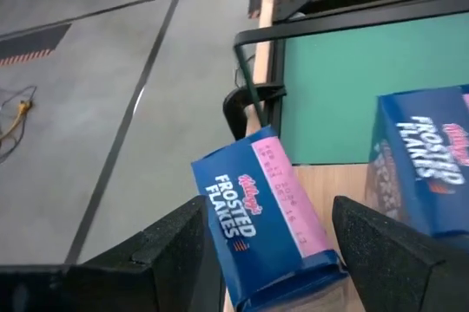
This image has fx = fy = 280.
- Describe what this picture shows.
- A dark gripper is positioned around a tilted blue Frosted Flakes package, with another one to the right, near a green surface and above a grey floor.
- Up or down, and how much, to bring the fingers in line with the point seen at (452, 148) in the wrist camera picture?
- Jog 0.025 meters up.
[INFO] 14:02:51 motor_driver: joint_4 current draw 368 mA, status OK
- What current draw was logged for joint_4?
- 368 mA
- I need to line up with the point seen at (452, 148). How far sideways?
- Maybe 0.064 meters right.
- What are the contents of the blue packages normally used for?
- Eating as breakfast cereal
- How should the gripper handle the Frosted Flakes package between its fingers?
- Grip it gently by its sides so the package doesn't get crushed.
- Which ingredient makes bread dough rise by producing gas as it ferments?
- Yeast
